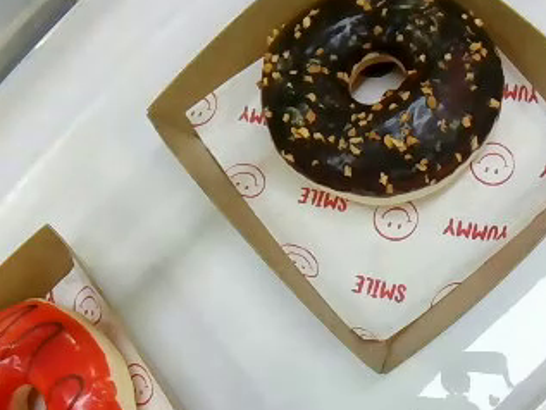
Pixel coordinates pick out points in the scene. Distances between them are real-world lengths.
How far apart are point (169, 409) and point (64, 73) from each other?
0.577ft

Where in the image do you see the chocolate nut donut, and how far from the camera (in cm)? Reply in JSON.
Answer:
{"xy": [383, 93], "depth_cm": 23.5}

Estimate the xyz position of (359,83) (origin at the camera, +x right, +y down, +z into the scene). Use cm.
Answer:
(3.3, -4.8, 23.8)

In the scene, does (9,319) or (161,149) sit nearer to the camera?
(9,319)

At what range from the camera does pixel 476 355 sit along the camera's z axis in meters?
0.221

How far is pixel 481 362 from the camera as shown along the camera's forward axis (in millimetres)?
220

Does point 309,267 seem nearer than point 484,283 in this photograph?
No

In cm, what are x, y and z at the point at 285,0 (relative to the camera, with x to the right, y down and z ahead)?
(0.5, -8.5, 25.2)

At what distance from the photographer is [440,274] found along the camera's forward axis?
0.762ft

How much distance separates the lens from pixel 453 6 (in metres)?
0.226

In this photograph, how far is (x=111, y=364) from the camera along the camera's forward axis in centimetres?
23.3

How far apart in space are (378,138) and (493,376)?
0.098 metres

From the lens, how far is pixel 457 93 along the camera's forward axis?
0.216m

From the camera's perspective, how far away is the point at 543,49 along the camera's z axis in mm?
219

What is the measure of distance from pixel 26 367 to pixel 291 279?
4.57 inches

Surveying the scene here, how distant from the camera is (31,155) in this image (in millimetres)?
297

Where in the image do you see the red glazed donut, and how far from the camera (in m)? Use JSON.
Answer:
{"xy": [37, 409], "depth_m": 0.246}

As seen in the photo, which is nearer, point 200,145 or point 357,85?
point 357,85

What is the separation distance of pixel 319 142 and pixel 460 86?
5.5cm
